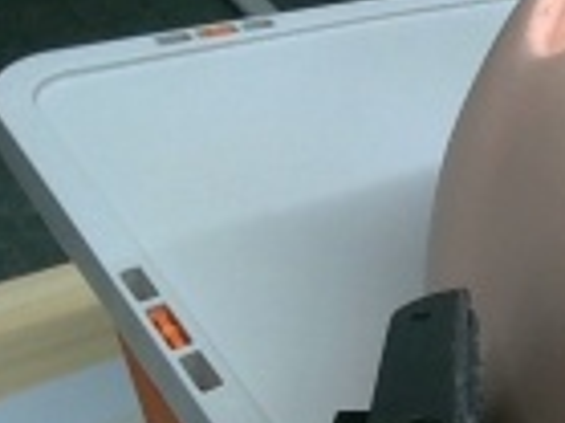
Input: the depth at the spot at (229, 164)? No need to be exact.
Output: 9in
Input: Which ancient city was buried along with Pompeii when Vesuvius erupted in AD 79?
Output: Herculaneum
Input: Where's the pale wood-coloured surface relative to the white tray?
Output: It's below the tray, showing past its left edge.
Input: What's the length of the vector from the spot at (229, 164) to the spot at pixel (132, 144)? No need to be exact.
Output: 1in
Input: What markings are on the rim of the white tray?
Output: The rim has groups of small rectangles, each with an orange one between two grey ones.
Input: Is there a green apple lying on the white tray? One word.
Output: No
Input: Based on this photo, what's the distance between the spot at pixel (26, 103) and the spot at pixel (315, 63)? No need to be exact.
Output: 3in
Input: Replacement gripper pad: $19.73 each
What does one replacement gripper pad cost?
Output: One replacement gripper pad costs $19.73.
